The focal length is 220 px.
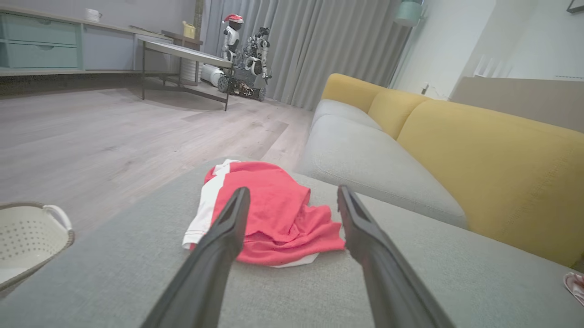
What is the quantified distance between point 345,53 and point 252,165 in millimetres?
3617

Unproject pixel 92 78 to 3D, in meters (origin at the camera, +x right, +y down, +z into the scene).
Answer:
(-1.881, -0.910, 2.015)

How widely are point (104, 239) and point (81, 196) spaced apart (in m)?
0.72

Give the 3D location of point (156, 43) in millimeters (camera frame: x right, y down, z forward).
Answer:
(-1060, -1019, 1692)

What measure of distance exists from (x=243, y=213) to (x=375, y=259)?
0.173 ft

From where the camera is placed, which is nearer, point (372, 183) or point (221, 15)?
point (372, 183)

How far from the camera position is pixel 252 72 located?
321.1 cm

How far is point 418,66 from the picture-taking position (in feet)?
8.16

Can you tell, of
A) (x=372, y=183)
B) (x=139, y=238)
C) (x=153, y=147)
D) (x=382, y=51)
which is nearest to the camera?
(x=139, y=238)

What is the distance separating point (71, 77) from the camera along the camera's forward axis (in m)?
1.86

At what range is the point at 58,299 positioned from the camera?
189 mm

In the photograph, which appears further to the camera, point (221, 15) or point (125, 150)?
point (221, 15)

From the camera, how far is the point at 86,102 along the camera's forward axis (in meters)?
1.47

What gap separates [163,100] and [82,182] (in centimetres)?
140.1

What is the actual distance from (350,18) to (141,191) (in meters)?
3.62

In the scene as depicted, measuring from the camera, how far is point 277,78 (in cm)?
366.0

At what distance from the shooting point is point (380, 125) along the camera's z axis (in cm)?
205.8

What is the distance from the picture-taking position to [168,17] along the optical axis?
2525 mm

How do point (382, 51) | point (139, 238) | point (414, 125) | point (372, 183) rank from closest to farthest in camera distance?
point (139, 238), point (372, 183), point (414, 125), point (382, 51)

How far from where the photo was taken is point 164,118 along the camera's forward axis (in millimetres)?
1609

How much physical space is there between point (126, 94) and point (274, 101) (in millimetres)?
2107

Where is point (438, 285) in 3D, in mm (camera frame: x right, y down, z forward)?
(205, 157, 304)
